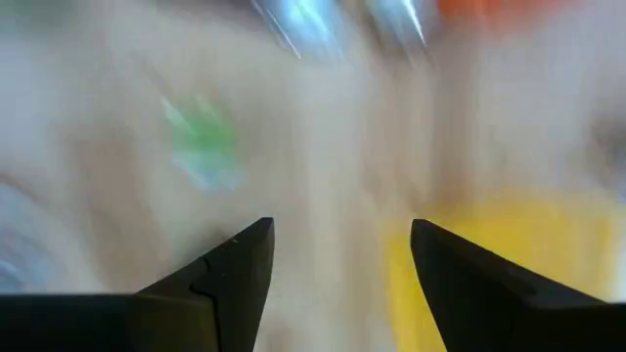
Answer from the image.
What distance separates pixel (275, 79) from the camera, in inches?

7.5 inches.

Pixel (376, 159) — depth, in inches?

8.6 inches.

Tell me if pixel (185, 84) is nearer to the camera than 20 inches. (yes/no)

Yes.

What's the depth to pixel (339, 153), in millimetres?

211 millimetres.

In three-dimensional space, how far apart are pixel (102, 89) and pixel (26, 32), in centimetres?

4.0 centimetres.

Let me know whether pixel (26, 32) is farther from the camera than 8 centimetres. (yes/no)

Yes.

